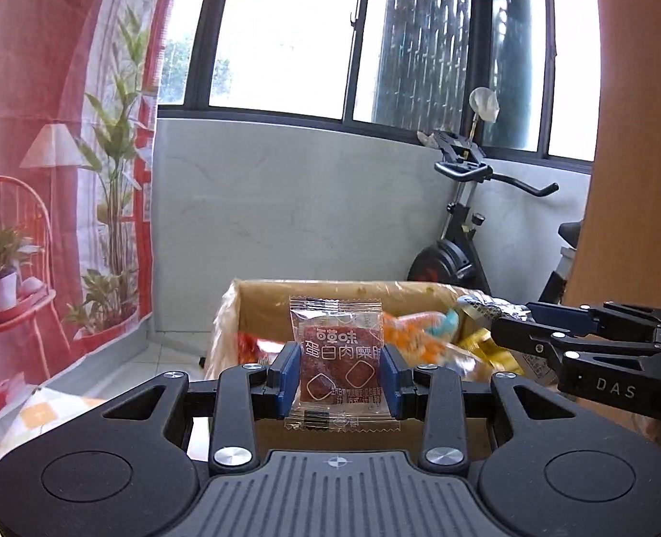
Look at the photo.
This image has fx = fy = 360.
Operator: Please report the distance between the lens and point (369, 151).
Robot: Roughly 163 cm
Operator: Report the depth difference of point (461, 77) with respect to point (563, 39).
Robot: Roughly 63 cm
Operator: Is point (527, 332) less than 12 cm out from the lens?
Robot: No
Operator: Where along the depth axis is point (641, 295), counting from the camera?
Robot: Roughly 43 cm
Operator: Compute the depth of point (137, 271) in camera coordinates.
Robot: Roughly 120 cm
Operator: From where this photo was taken, how far away is point (283, 232)?
Robot: Roughly 163 cm
Operator: I'd like to know the distance between point (641, 295) and point (369, 151).
Robot: Roughly 138 cm
